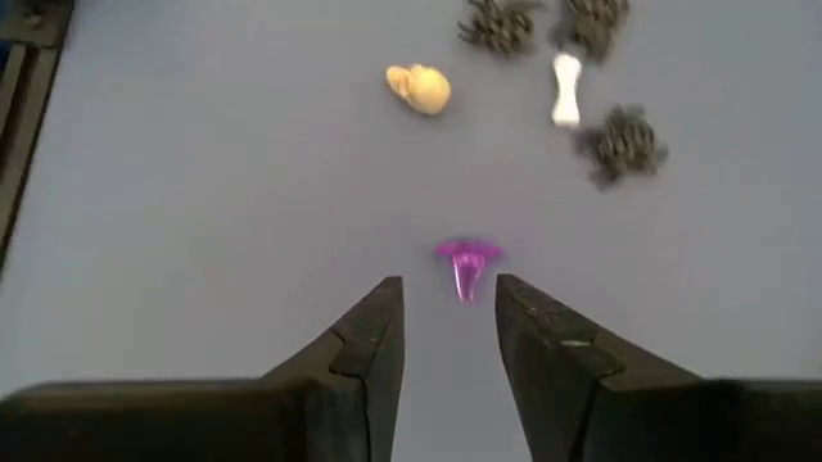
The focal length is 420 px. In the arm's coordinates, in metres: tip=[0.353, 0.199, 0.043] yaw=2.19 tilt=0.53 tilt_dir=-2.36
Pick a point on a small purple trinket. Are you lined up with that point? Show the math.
Small purple trinket: at (469, 252)
Spot straight below the gripper: (450, 299)
Error right in the image ≈ 0.007 m
Error up in the image ≈ 0.017 m
Image right, in the arm's axes = (cos(yaw), sin(yaw)) = (cos(2.19), sin(2.19)) = (-0.580, 0.814)
Image up, in the arm's axes = (-sin(yaw), cos(yaw)) = (-0.814, -0.580)
Move = error right × image right + error up × image up = 0.007 × (-0.580, 0.814) + 0.017 × (-0.814, -0.580) = (-0.018, -0.004) m
Goal = tip + move = (0.353, 0.199) + (-0.018, -0.004) = (0.335, 0.195) m
Length of the move = √((-0.018)² + (-0.004)²) = 0.018 m
Lined up (within 0.02 m)? 0.018 < 0.02, so yes
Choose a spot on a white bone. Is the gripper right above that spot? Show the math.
White bone: at (567, 63)
Spot straight below the gripper: (450, 299)
Error right in the image ≈ 0.044 m
Error up in the image ≈ 0.086 m
Image right, in the arm's axes = (cos(yaw), sin(yaw)) = (cos(2.19), sin(2.19)) = (-0.580, 0.814)
Image up, in the arm's axes = (-sin(yaw), cos(yaw)) = (-0.814, -0.580)
Move = error right × image right + error up × image up = 0.044 × (-0.580, 0.814) + 0.086 × (-0.814, -0.580) = (-0.096, -0.014) m
Goal = tip + move = (0.353, 0.199) + (-0.096, -0.014) = (0.257, 0.185) m
Length of the move = √((-0.096)² + (-0.014)²) = 0.097 m
Lined up (within 0.02 m)? 0.097 ≥ 0.02, so no
